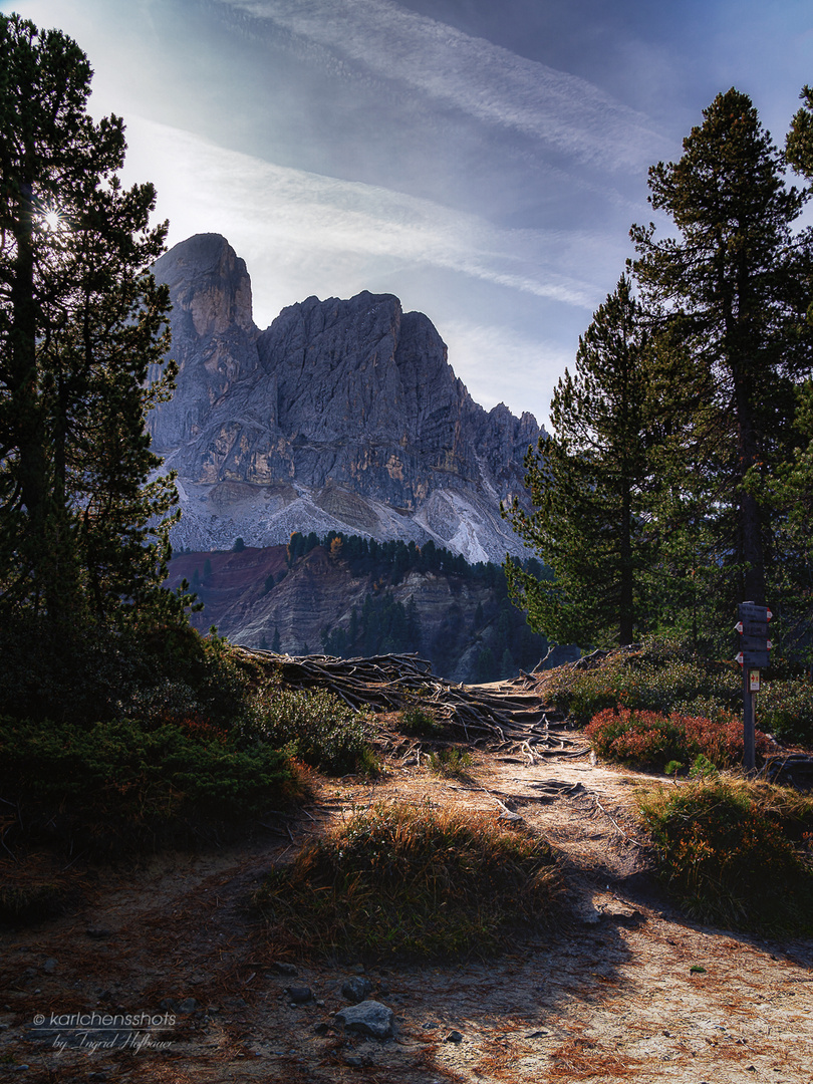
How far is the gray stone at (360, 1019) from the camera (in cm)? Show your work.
Edges: (336, 1014), (393, 1030)
True size ≈ 36.6 cm
Apparent size = √((393 - 336)² + (1030 - 1014)²) = 59 px
Focal length ≈ 570 px
Distance from the camera = focal length × true size / apparent size = 570 × 36.6 / 59 = 353.6 cm
